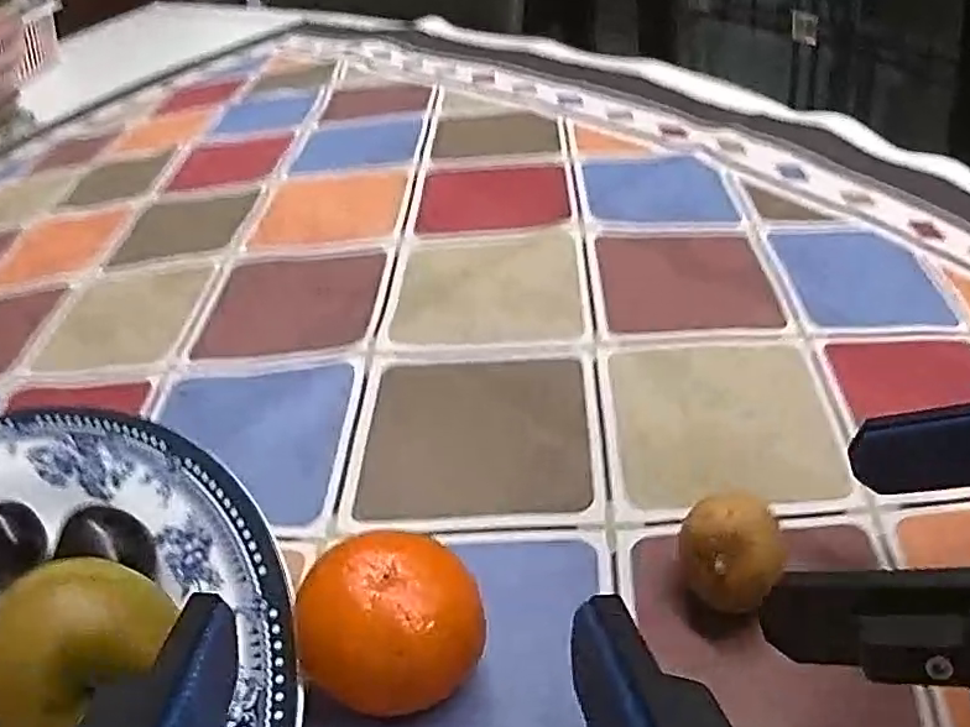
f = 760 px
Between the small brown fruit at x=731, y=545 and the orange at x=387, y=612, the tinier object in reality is the small brown fruit.
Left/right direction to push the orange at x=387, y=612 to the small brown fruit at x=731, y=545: right.
